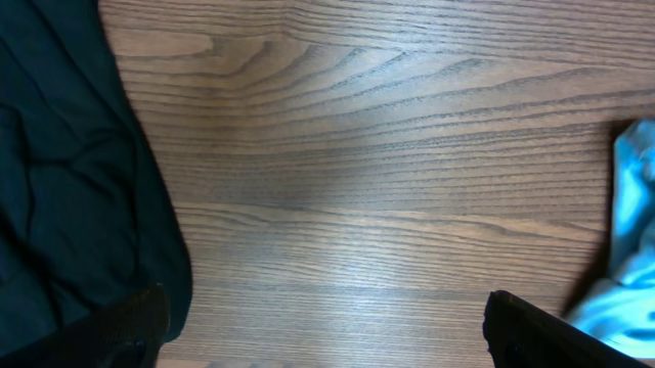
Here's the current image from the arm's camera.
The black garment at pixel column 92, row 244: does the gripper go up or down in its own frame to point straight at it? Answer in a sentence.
Go down.
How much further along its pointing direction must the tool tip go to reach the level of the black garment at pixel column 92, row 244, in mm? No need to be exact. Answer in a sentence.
That'd be 138 mm.
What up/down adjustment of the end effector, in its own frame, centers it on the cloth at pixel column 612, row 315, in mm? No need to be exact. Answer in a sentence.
It's 153 mm down in the gripper's frame.
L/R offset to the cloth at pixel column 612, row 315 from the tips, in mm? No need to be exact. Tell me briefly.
Close to 244 mm to the right.
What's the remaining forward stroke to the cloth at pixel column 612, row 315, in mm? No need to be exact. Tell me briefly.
The cloth at pixel column 612, row 315: 135 mm.
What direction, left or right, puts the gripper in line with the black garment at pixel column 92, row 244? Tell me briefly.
Left, no doubt.
